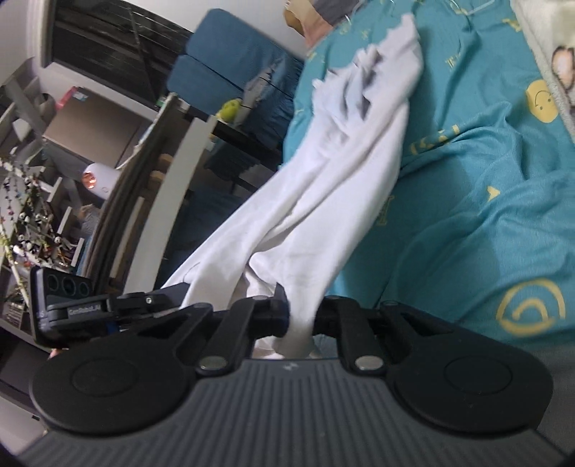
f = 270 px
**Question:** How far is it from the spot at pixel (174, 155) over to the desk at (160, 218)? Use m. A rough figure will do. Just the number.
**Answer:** 0.27

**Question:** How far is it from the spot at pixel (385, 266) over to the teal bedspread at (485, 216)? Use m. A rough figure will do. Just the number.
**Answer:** 0.13

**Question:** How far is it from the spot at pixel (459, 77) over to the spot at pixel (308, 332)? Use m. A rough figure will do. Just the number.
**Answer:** 0.43

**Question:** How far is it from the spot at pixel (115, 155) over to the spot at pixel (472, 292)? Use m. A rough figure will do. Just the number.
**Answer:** 2.15

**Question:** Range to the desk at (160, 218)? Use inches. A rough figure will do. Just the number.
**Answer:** 31

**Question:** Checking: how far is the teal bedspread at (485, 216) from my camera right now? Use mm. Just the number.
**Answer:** 217

